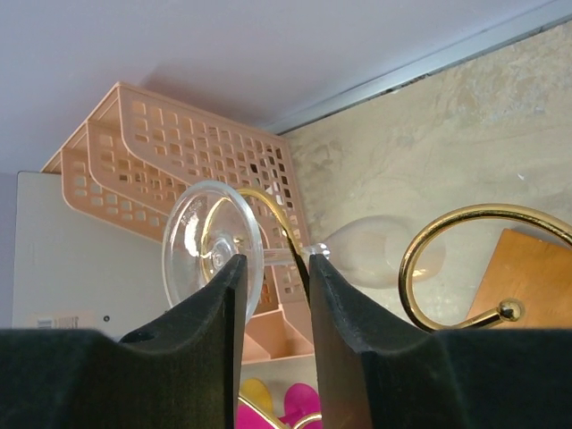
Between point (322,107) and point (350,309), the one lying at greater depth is point (322,107).
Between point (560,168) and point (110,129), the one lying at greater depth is point (110,129).
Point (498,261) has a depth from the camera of 38.8 cm.
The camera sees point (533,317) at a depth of 36.3 cm.
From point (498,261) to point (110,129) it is 46.0 cm.
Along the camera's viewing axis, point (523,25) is 41.2 cm out.
